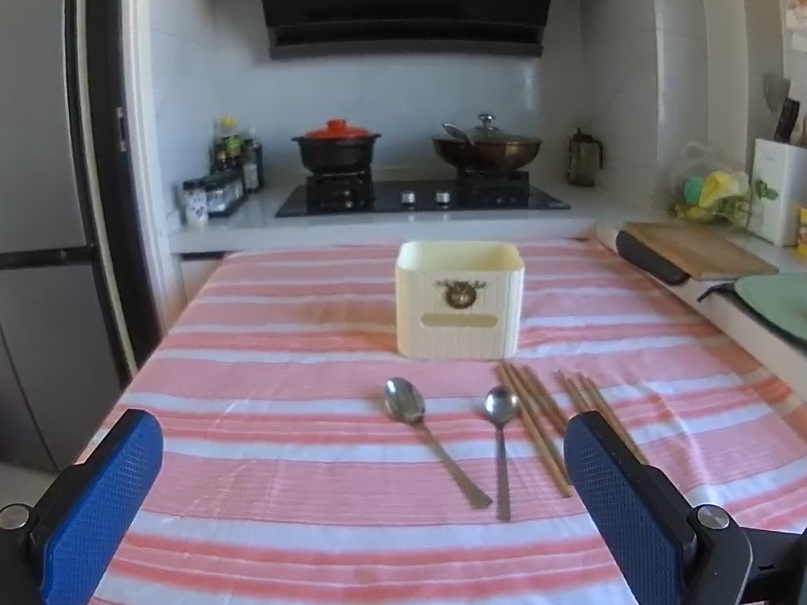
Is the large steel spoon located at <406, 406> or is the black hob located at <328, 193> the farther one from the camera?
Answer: the black hob
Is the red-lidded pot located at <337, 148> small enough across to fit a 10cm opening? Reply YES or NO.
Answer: NO
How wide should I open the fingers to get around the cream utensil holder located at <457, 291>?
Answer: 15.7cm
